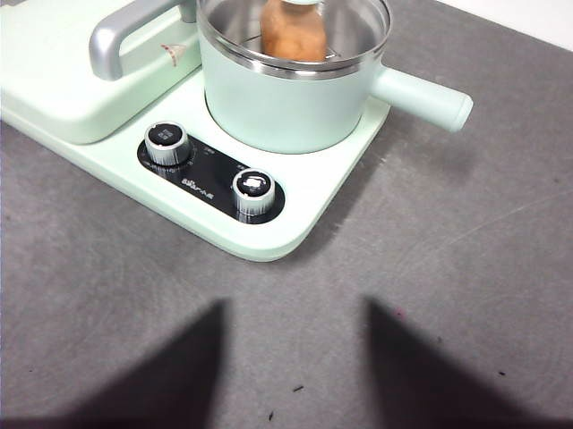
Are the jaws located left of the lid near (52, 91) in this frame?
no
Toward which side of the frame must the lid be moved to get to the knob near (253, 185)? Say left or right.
right
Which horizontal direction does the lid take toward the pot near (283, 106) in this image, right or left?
right
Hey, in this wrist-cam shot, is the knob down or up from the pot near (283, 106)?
down
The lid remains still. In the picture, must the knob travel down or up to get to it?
up
